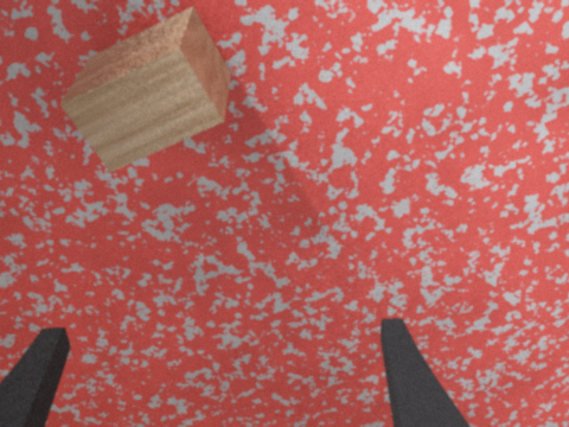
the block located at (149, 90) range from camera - 11.1 in
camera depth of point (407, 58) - 13.2 in
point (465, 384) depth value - 18.8 in
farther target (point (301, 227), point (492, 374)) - point (492, 374)
